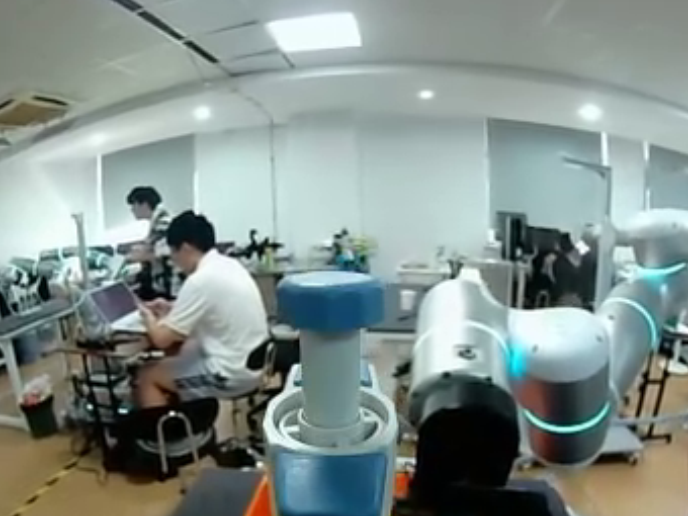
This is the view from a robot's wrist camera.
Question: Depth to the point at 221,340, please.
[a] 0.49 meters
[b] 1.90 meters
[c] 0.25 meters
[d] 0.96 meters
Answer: b

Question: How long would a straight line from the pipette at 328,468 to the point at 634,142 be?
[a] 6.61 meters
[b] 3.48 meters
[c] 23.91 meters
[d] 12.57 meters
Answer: a

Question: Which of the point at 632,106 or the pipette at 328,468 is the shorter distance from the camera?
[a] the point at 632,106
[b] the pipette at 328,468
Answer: b

